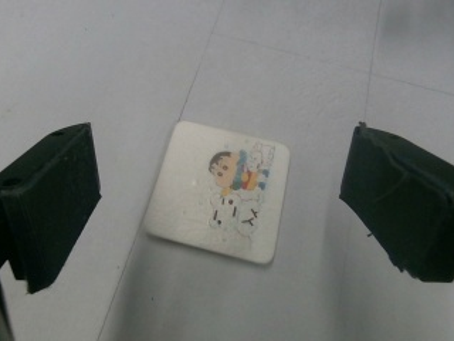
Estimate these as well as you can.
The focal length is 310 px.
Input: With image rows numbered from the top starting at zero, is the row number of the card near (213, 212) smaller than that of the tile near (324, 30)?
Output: No.
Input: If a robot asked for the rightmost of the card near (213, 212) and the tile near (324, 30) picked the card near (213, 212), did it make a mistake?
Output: Yes.
